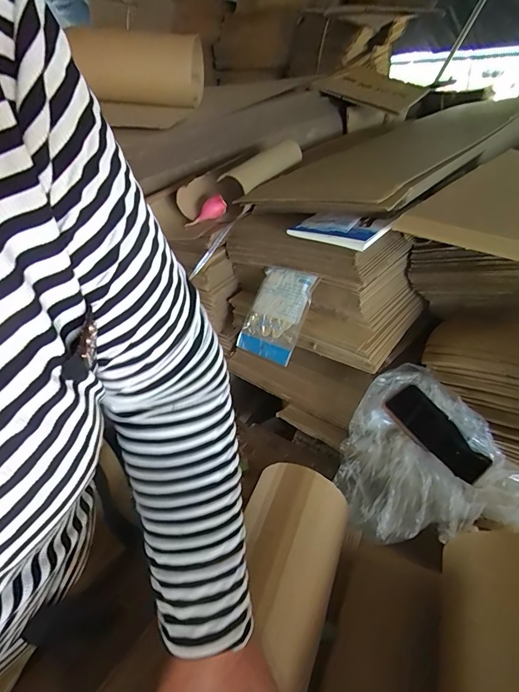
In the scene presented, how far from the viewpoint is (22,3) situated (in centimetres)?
15.4

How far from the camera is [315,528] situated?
472 mm

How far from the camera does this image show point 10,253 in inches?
6.37

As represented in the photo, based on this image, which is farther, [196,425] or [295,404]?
[295,404]

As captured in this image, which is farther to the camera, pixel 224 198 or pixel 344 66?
pixel 344 66

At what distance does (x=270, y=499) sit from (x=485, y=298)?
0.480 m

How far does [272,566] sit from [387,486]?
21.4cm

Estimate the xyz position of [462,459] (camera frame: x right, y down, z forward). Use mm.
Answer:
(313, 174, 588)

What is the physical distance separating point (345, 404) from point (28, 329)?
1.866ft

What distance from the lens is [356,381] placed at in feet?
2.244

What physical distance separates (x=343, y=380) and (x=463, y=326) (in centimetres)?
23.2

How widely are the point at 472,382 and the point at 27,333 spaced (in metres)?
0.627

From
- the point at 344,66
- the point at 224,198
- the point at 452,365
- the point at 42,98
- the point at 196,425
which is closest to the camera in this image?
the point at 42,98

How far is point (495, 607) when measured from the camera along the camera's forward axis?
409 millimetres

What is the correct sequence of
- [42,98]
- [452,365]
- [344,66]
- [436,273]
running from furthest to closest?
[344,66], [436,273], [452,365], [42,98]

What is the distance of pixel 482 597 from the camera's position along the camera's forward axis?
0.420m

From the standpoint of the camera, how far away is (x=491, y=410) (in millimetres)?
599

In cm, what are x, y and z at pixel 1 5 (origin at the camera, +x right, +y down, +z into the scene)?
(-10.1, -13.4, 15.0)

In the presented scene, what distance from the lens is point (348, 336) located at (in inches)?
26.48

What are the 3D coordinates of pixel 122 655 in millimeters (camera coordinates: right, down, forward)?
(-154, 346, 428)

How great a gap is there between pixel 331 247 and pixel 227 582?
0.550 m

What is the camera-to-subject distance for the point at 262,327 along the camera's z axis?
763 millimetres

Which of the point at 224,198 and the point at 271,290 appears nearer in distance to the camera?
the point at 271,290
